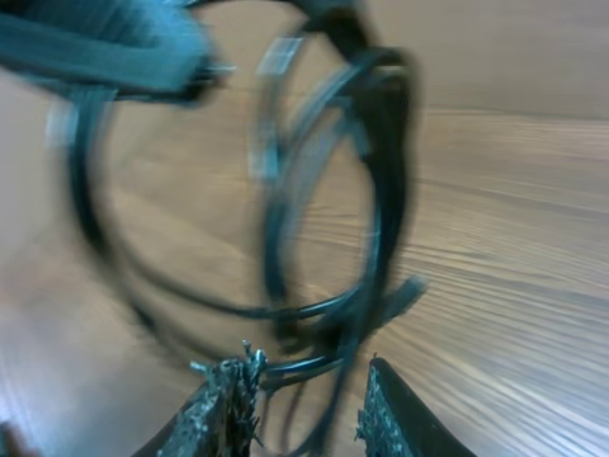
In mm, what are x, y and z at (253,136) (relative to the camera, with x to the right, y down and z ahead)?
(-104, -188, 841)

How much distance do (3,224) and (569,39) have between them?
40.56 inches

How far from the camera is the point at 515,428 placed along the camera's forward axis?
1.092ft

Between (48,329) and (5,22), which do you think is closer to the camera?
(5,22)

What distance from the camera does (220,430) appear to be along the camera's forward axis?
0.067m

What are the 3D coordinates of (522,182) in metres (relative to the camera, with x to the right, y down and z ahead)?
(0.269, -0.057, 0.500)

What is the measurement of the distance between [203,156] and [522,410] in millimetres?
717

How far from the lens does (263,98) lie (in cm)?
94.9

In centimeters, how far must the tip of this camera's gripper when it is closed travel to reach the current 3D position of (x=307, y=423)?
34.5

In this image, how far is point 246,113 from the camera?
922 millimetres

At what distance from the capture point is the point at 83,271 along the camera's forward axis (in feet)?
2.422

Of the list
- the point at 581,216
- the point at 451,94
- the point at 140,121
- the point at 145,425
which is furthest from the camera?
the point at 140,121

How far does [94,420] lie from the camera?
504 mm

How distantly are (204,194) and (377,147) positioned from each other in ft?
2.126

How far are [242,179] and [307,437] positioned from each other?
0.465m

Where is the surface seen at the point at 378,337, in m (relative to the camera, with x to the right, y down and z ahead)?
(0.079, 0.115, 0.435)

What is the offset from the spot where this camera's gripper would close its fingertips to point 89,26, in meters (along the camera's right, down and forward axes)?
(-0.063, -0.092, 0.022)

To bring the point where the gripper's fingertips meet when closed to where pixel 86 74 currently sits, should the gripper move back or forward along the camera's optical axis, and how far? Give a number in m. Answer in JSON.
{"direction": "forward", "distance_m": 0.020}

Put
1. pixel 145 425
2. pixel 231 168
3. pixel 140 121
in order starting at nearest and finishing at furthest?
pixel 145 425
pixel 231 168
pixel 140 121

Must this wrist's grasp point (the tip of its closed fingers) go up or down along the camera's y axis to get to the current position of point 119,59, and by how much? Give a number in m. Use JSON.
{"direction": "up", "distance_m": 0.081}

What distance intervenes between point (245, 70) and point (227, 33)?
8.8 centimetres

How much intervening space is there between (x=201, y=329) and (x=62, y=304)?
31.2 cm

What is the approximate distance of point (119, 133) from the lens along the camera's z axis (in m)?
0.970

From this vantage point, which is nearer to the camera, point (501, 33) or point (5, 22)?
point (5, 22)

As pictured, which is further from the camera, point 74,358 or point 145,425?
point 74,358

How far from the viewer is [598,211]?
1.426ft

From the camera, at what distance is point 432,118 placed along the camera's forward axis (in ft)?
2.150
